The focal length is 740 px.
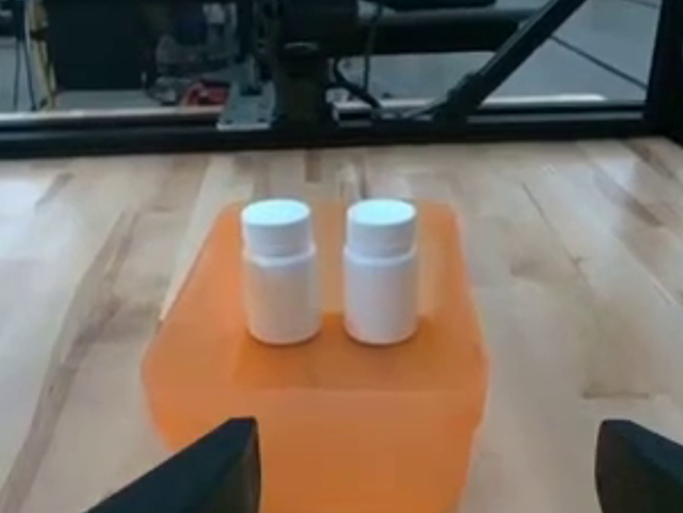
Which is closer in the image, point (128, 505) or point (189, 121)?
point (128, 505)

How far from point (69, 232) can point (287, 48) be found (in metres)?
0.27

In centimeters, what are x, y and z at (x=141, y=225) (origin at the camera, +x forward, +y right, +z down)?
(57.5, -15.3, -2.2)

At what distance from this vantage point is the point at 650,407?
0.35 m

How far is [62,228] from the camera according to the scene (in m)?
0.57

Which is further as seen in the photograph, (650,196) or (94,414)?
(650,196)

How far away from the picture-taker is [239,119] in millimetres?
766

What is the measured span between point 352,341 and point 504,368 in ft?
0.28

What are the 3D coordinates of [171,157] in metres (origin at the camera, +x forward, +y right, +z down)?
(0.723, -0.163, -0.093)

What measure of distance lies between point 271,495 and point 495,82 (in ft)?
1.90

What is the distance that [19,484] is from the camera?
1.028ft

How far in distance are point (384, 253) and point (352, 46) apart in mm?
386

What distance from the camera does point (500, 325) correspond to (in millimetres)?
430

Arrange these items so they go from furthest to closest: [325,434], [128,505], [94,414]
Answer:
[94,414] > [325,434] > [128,505]

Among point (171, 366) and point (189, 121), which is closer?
point (171, 366)

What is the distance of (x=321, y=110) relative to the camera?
74.3cm

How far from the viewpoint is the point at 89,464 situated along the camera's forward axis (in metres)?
0.33

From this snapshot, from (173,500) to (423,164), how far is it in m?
0.63

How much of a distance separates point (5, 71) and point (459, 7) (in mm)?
3298

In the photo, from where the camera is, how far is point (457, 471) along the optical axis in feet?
0.89

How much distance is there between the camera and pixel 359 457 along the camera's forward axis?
0.879 ft

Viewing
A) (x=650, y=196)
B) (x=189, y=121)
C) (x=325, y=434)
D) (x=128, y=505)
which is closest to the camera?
(x=128, y=505)

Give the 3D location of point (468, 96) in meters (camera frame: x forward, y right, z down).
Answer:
(0.764, 0.130, -0.162)
